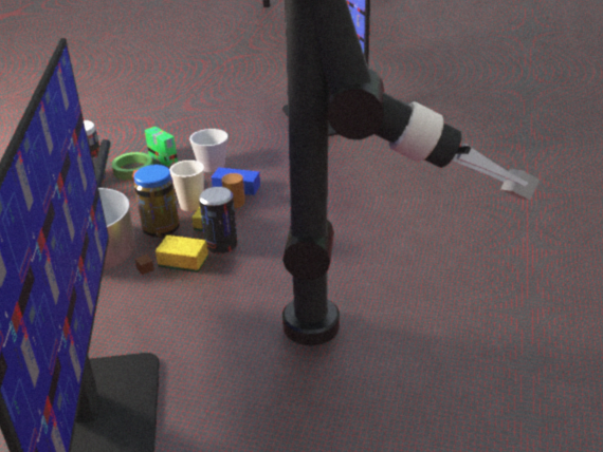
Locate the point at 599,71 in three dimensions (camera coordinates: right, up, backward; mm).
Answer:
(909, 474, -2128)

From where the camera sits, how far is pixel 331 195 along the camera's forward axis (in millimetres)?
1564

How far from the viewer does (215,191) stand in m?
1.355

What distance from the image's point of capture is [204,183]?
1.627m

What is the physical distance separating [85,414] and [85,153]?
399mm

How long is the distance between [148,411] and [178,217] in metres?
0.509

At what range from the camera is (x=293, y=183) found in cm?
102.2

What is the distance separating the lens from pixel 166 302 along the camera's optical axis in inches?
49.95

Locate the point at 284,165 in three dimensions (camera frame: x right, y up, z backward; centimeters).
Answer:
(-4.3, 14.8, -168.9)

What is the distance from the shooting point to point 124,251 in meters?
1.371

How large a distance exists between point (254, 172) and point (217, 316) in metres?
0.455

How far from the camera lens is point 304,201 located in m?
1.027

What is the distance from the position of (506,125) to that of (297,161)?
3.344ft

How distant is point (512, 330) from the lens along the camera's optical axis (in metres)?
1.184

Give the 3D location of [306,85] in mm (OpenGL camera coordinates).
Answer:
(6, 188, -924)

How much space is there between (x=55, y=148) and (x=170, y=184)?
19.36 inches

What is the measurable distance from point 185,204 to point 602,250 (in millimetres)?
860

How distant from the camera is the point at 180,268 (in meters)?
1.345
